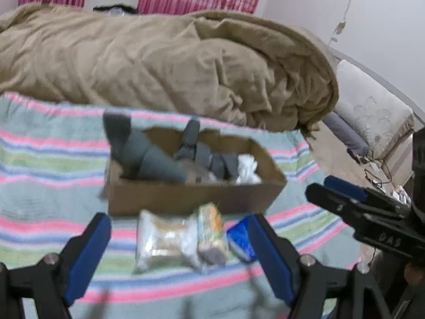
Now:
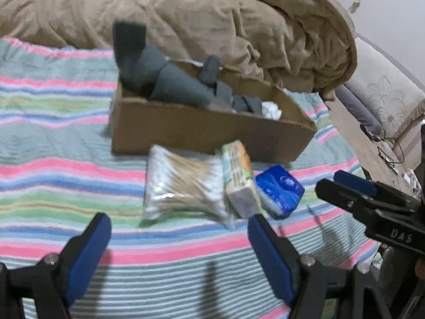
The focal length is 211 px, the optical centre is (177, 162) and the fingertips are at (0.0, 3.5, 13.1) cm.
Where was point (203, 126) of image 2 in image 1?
[181, 195]
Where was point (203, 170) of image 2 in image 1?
[181, 232]
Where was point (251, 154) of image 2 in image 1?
[226, 209]
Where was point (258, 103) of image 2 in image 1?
[234, 160]
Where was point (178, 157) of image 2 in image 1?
[161, 222]
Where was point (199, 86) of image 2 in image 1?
[177, 166]
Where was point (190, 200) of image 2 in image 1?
[171, 255]
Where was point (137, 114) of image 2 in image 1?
[127, 190]
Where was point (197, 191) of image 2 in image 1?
[175, 248]
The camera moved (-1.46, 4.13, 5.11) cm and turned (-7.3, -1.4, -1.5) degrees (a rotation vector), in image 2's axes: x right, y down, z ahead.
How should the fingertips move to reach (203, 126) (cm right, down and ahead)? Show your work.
Same point in image 1: (181, 195)
Lens distortion: small
Without the rotation = (181, 195) rotated by (7.3, 1.4, 1.5) degrees = (186, 168)
Shift in y = 168 - 126 = 42 px
Pixels from centre = 168 - 162 = 6 px
Depth = (focal length * move down - pixels from centre * move ahead) / shift = (211 * 4.13 - 6 * 5.11) / 42 = (871.43 - 30.66) / 42 = 840.77 / 42 = 20.0 cm
Right of the camera = (x - centre x) * depth / focal length = (203 - 177) * 20.0 / 211 = 2.5 cm
Down from the camera = (y - centre y) * depth / focal length = (126 - 162) * 20.0 / 211 = -3.4 cm
From the fingertips = (right, down, depth) - fingertips = (2.5, -3.4, 20.0) - (0.0, 3.5, 13.1) = (2.5, -6.9, 6.9) cm
Between the fingers? no
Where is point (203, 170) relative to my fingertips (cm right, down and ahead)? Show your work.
Same point in image 1: (181, 232)
Lens distortion: too large to triangulate
Depth by eye: about 19.0 cm
Right of the camera = (x - centre x) * depth / focal length = (203 - 177) * 19.0 / 211 = 2.3 cm
Down from the camera = (y - centre y) * depth / focal length = (170 - 162) * 19.0 / 211 = 0.7 cm
From the fingertips = (right, down, depth) - fingertips = (2.3, 0.7, 19.0) - (0.0, 3.5, 13.1) = (2.3, -2.8, 5.9) cm
Between the fingers? no
